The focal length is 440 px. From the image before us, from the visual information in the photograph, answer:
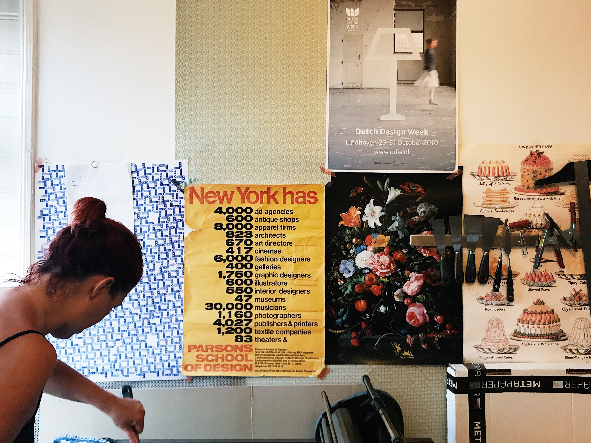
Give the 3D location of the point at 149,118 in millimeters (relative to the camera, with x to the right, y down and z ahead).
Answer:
(-531, -375, 1610)

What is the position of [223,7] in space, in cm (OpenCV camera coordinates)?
(-26, -77, 157)

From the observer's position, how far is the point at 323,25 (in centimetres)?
156

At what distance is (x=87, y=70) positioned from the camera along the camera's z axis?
1614 mm

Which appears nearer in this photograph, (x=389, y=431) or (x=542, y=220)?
(x=389, y=431)

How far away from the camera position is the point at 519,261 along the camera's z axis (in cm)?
159

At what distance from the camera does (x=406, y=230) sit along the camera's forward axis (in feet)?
5.23

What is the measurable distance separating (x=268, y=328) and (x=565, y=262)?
1.09 metres

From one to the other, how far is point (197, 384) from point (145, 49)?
4.01 feet

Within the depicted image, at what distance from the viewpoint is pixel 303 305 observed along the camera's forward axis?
160cm

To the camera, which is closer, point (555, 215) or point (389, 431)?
point (389, 431)

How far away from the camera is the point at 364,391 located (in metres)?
1.56

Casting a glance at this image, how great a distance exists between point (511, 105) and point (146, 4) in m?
1.37

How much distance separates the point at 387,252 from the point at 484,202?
391 millimetres

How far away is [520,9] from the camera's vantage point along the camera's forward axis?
1.55m

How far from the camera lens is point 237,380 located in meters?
1.62

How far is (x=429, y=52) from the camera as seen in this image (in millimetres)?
1562

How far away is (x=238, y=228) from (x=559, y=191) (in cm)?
116

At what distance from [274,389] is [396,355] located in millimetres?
447

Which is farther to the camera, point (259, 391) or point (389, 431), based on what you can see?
point (259, 391)

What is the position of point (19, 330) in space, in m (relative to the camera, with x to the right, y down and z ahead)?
(-0.58, 0.23, 0.95)
